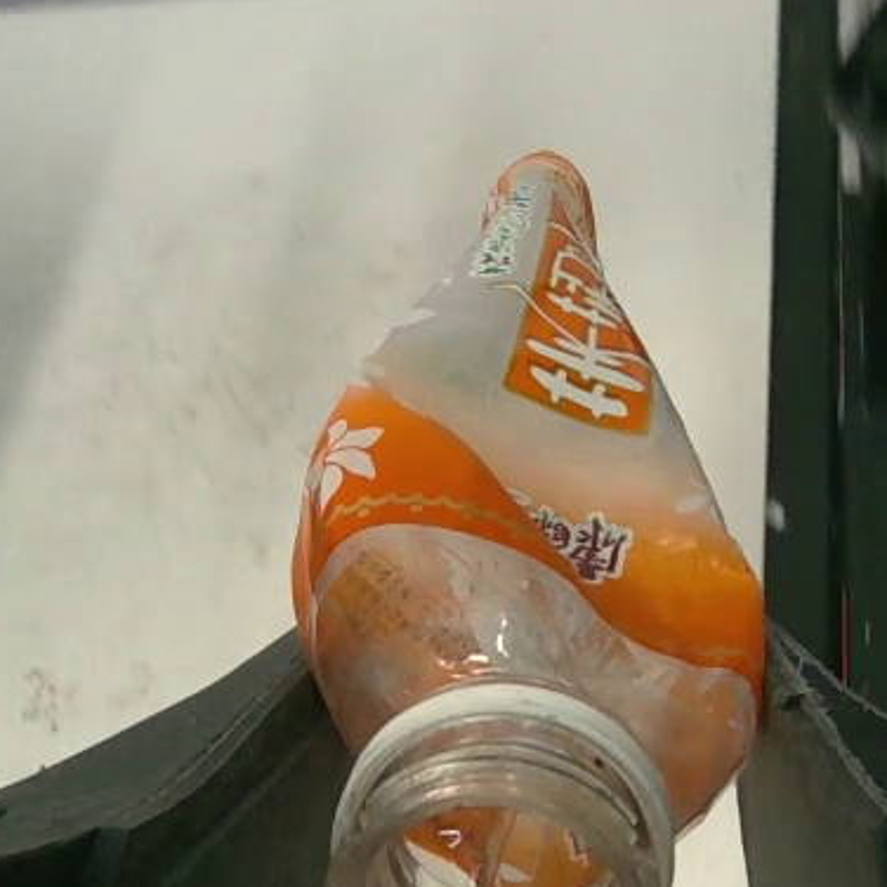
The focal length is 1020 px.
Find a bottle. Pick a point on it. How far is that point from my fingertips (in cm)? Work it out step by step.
Where the fingertips would meet: pixel (551, 633), depth: about 14.9 cm
Bottle: pixel (527, 586), depth: about 10.9 cm
Forward = object depth - fingertip depth = 10.9 - 14.9 = -4.0 cm
Right of the fingertips: about -0.1 cm
Down from the fingertips: about -1.0 cm
Distance = sqrt(forward^2 + right^2 + down^2) = sqrt((-4.0)^2 + (-0.1)^2 + (-1.0)^2) = 4.1 cm
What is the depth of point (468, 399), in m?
0.129
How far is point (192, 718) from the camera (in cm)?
9.9
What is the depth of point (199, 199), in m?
0.637
